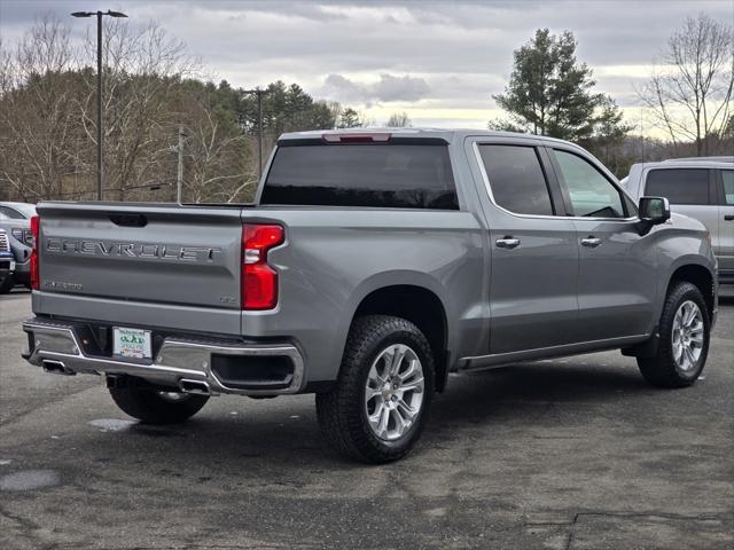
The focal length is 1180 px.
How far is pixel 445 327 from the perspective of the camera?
687 centimetres

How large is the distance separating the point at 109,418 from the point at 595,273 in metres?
3.38

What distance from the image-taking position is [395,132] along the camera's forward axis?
733 centimetres

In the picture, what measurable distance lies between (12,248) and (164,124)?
47.0m

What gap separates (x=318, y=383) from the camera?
601 cm

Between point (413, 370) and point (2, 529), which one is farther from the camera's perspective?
point (413, 370)

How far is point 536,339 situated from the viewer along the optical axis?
756cm

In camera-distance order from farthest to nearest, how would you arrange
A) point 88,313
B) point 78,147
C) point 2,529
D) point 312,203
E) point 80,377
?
point 78,147, point 80,377, point 312,203, point 88,313, point 2,529

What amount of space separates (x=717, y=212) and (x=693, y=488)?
10682 millimetres

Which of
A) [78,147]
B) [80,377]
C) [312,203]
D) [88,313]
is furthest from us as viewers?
[78,147]

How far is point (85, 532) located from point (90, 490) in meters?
0.75

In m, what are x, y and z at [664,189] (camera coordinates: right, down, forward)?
(4.02, -1.15, 15.98)

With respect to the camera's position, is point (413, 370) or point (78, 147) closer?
point (413, 370)

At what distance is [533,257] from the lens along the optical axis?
7.47 meters

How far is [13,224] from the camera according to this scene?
19.1 m

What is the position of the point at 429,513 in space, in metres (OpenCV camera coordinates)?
(0.28, 1.09, 5.39)

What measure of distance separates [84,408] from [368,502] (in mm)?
3153

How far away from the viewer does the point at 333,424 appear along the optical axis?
245 inches

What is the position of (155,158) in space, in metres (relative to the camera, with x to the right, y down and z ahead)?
(-11.53, -6.34, 64.56)

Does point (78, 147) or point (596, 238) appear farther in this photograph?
point (78, 147)

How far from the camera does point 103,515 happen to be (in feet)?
17.5

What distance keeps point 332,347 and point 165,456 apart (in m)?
1.28

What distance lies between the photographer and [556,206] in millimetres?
7832
